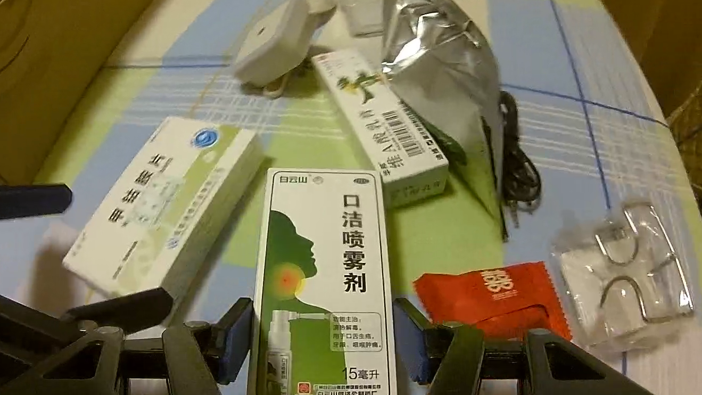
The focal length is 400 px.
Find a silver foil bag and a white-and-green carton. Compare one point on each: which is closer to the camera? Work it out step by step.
Silver foil bag: pixel (440, 65), depth ≈ 19.5 cm
White-and-green carton: pixel (324, 327), depth ≈ 13.3 cm
Compare the depths: 13.3 < 19.5
Closer to the camera: white-and-green carton
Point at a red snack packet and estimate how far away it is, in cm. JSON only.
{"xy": [508, 300], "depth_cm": 15.9}
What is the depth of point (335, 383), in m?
0.121
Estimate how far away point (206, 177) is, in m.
0.209
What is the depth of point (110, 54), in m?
0.352
